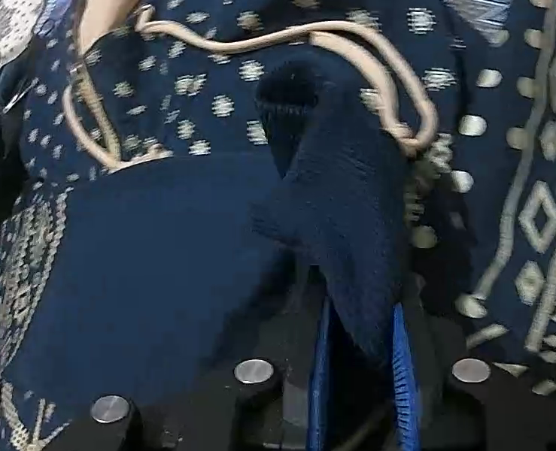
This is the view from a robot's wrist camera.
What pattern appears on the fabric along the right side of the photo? It bears pale dots, lines and diamond shapes on a dark background.
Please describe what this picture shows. The picture shows a close view of a gripper with blue-edged fingers holding a bunched piece of dark blue fabric, with a flat dark blue item, a beige cord-like strip and patterned navy cloth behind it.
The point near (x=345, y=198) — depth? 11.7 centimeters
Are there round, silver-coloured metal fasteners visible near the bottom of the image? Yes, there are.
